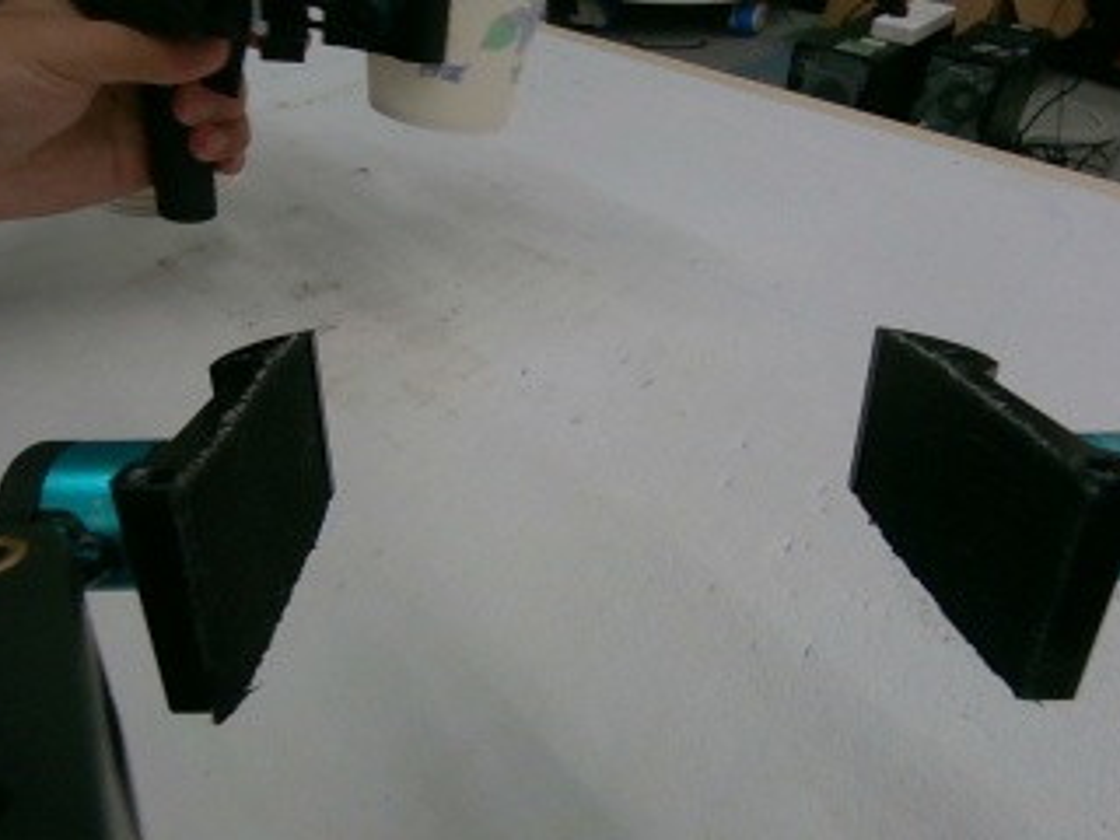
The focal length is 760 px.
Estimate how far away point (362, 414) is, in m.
0.260
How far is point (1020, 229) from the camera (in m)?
0.350
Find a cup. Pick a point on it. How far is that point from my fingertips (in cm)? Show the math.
Where the fingertips would meet: at (591, 477), depth ≈ 11.2 cm
Cup: at (453, 96), depth ≈ 26.1 cm
Ahead = object depth - fingertip depth = 26.1 - 11.2 = 14.9 cm
Right of the fingertips ≈ -3.5 cm
Down from the fingertips ≈ -12.0 cm
Total distance = √(ahead² + right² + down²) = √(14.9² + (-3.5)² + (-12.0)²) = 19.4 cm
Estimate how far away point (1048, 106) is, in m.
1.897
